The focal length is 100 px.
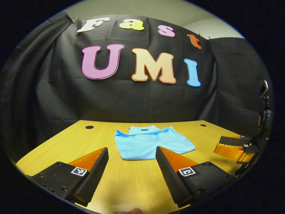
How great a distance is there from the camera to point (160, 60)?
0.625 meters

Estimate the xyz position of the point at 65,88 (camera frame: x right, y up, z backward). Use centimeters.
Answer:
(-55.4, 16.3, -51.1)

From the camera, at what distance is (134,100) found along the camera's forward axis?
0.623 m

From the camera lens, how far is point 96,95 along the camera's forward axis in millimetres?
572

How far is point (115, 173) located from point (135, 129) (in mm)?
334

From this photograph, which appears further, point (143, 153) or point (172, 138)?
point (172, 138)

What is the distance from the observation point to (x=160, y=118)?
0.675 metres

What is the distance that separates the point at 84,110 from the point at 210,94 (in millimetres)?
1066

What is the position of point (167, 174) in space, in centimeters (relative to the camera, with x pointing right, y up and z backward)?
(3.3, -9.1, -8.5)

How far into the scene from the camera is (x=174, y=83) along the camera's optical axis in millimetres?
661

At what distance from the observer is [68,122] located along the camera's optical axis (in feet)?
1.769

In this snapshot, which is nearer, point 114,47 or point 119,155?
point 119,155

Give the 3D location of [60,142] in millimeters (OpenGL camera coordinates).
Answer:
(-347, -174, -266)

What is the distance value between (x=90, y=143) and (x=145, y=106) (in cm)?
43.3

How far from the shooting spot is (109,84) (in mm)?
580

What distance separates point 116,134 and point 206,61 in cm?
108.7

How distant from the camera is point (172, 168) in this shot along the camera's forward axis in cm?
8.5

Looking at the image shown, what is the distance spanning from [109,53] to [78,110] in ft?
1.696

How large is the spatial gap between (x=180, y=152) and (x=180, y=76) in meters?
0.609

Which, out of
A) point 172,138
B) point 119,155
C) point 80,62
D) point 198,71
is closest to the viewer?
point 119,155

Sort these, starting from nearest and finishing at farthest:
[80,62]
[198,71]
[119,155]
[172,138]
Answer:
[119,155], [172,138], [80,62], [198,71]

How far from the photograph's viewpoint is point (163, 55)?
0.625 m
